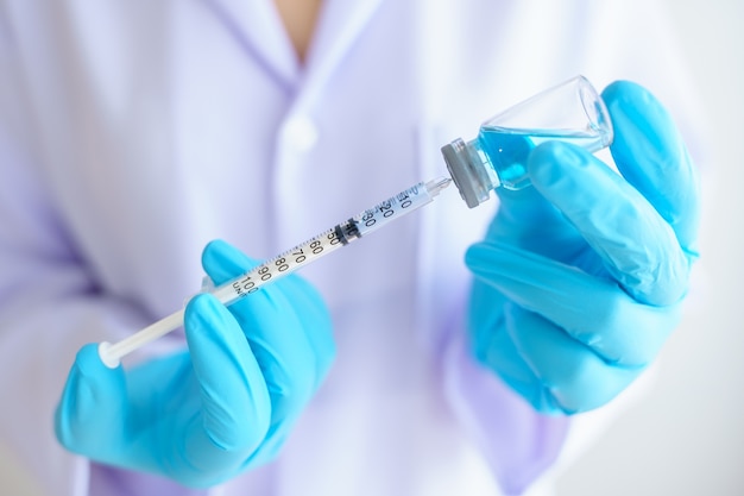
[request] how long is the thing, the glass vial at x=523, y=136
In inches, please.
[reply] Around 1.9 inches, longest side.
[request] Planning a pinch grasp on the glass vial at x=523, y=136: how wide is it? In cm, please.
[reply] My estimate is 2.3 centimeters.
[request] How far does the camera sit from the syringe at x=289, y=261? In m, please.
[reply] Close to 0.276 meters.
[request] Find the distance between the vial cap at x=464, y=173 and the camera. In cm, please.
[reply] Depth: 26.6 centimeters.
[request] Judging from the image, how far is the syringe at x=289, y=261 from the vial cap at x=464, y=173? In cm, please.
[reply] Estimated: 5.8 centimeters.
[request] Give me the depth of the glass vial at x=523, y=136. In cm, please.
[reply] I'd estimate 26.5 centimeters.
